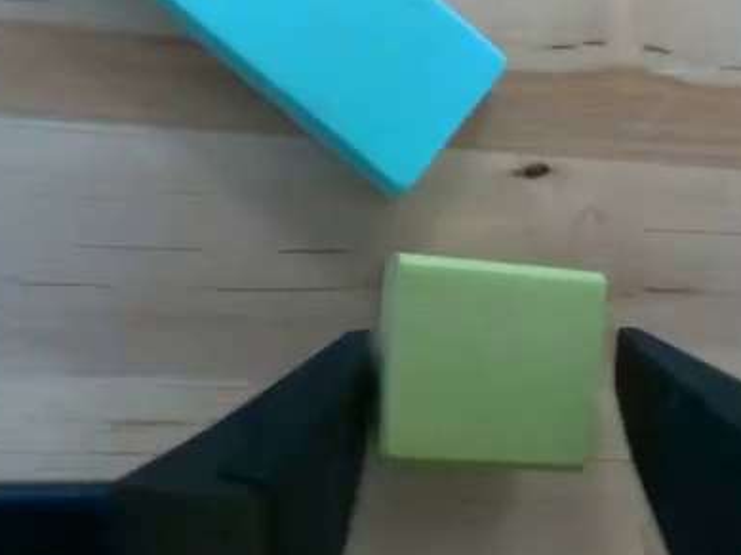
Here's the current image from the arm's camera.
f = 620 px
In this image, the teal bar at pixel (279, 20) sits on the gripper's left.
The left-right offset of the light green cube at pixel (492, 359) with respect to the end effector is 0.3 centimetres to the left.
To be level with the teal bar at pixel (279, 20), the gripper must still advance 1.0 centimetres.
